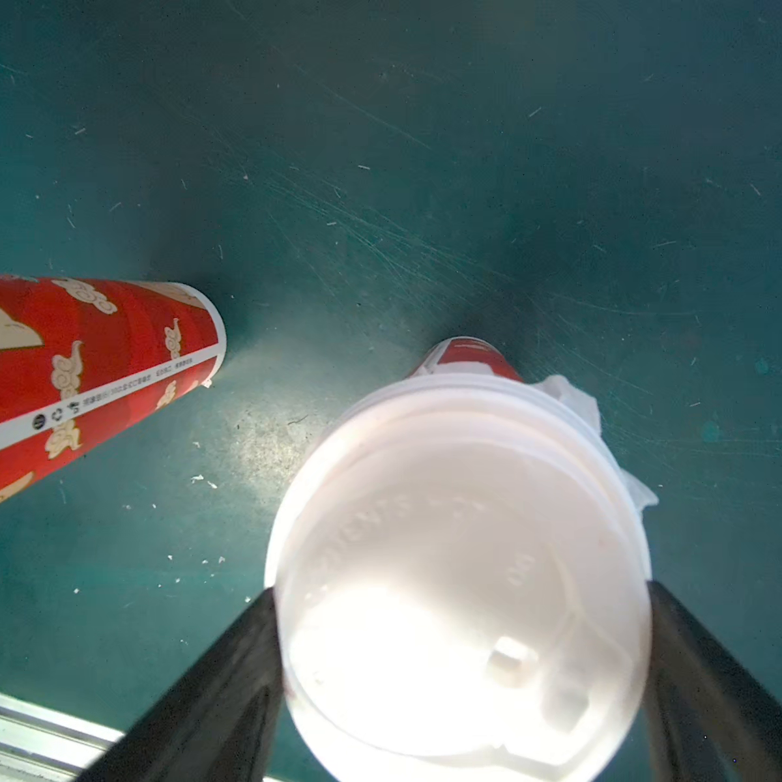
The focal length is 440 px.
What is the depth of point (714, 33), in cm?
22.9
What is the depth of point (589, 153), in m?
0.24
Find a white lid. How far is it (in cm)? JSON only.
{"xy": [458, 571], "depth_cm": 8.1}
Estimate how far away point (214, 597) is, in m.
0.30
